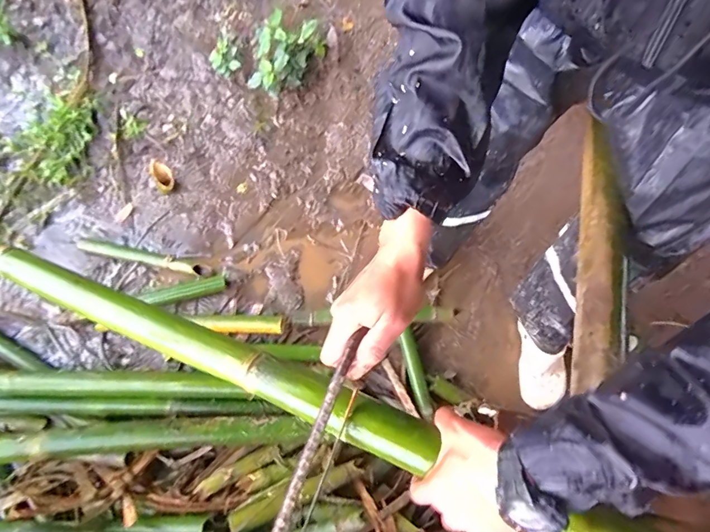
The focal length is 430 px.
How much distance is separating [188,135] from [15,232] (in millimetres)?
537

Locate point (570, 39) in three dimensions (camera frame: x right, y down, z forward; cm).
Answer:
(25.2, -26.5, 49.9)

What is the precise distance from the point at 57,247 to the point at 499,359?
1234mm

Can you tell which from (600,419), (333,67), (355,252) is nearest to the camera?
(600,419)

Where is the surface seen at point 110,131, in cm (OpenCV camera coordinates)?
(-71.8, -39.6, 125.3)

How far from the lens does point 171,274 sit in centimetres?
113.2

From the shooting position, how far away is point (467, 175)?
1.278ft

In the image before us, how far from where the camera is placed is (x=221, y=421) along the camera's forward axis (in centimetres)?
87.8

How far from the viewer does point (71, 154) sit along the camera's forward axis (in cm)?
121.7

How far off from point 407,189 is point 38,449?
0.90 metres

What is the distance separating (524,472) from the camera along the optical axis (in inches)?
13.36

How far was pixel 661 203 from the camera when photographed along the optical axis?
21.85 inches

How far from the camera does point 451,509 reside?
41.8 centimetres

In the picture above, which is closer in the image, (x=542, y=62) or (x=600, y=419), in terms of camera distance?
(x=600, y=419)

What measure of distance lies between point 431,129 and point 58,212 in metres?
1.22

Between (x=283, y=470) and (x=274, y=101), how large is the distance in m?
1.01

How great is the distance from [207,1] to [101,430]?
128.3 cm

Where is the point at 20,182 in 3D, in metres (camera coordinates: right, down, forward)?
(-0.949, -0.237, 1.213)

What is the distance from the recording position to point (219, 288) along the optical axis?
112.0cm

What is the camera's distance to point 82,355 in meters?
1.08

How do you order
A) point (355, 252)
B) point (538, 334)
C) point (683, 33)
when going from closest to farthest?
point (683, 33), point (538, 334), point (355, 252)

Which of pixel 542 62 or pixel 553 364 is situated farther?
pixel 553 364
